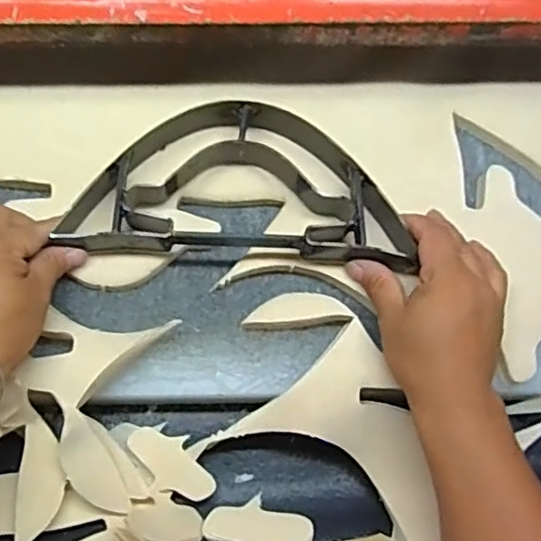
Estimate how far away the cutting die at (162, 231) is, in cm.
46.9
